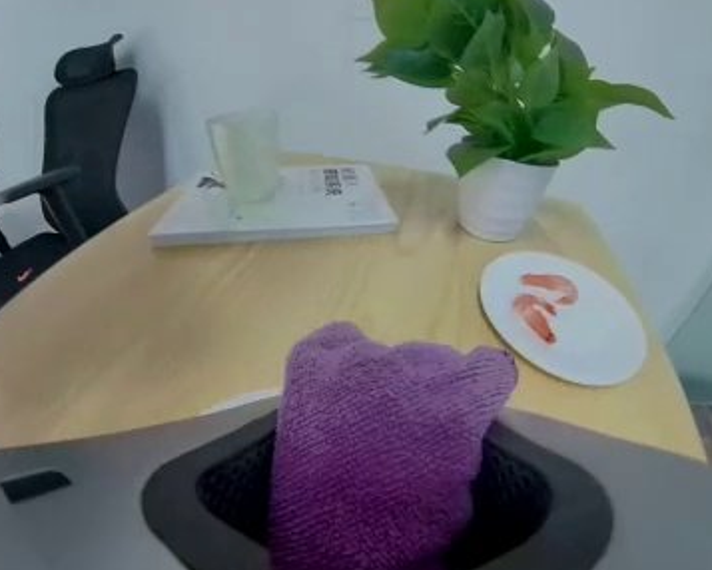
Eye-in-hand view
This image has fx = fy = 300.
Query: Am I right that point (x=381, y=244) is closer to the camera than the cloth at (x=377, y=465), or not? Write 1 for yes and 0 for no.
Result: 0
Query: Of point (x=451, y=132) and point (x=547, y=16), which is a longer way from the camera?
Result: Point (x=451, y=132).
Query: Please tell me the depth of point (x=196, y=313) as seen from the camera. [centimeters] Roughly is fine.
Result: Roughly 23 cm.
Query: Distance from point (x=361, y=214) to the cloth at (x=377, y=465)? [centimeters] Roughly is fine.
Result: Roughly 28 cm.
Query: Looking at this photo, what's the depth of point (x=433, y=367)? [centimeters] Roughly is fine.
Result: Roughly 8 cm.
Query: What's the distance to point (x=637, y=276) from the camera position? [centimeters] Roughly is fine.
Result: Roughly 64 cm.
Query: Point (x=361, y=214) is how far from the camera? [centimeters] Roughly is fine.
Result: Roughly 32 cm.
